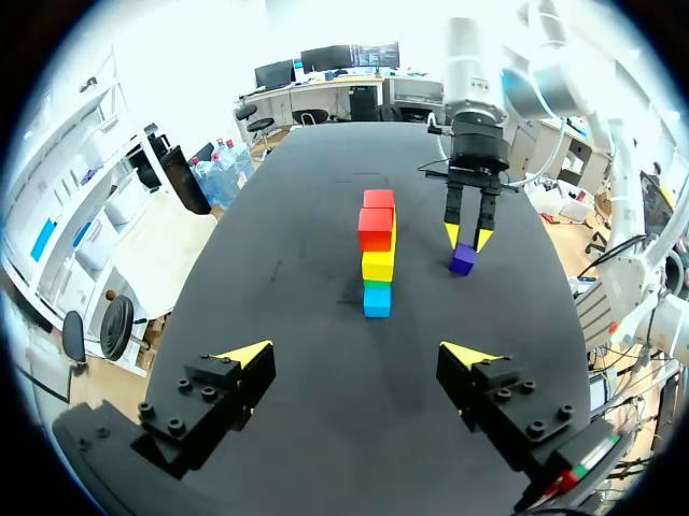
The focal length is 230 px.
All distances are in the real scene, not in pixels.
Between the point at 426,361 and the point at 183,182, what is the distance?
6.602 ft

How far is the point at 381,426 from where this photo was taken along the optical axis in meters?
0.193

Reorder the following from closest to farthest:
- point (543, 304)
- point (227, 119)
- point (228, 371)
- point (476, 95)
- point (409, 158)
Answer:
1. point (228, 371)
2. point (476, 95)
3. point (543, 304)
4. point (409, 158)
5. point (227, 119)

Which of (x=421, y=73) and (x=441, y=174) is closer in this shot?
(x=441, y=174)

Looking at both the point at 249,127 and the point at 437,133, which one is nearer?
the point at 437,133

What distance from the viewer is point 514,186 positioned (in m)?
0.246

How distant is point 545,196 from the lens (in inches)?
51.46

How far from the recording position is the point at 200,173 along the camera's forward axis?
149.8cm

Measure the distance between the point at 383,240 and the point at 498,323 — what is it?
0.197m

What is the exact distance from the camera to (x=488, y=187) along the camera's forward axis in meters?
0.255

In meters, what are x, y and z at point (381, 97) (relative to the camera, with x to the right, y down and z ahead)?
(0.283, -1.778, 1.944)

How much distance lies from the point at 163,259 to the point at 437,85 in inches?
124.42

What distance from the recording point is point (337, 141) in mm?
592

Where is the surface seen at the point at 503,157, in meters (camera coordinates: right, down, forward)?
(0.160, -0.114, 0.187)

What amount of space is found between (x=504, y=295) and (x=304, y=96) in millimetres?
3230

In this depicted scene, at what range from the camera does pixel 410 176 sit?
0.452 m

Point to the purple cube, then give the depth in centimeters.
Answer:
(463,261), 28.0 centimeters

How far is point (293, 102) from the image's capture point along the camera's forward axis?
2.457 metres
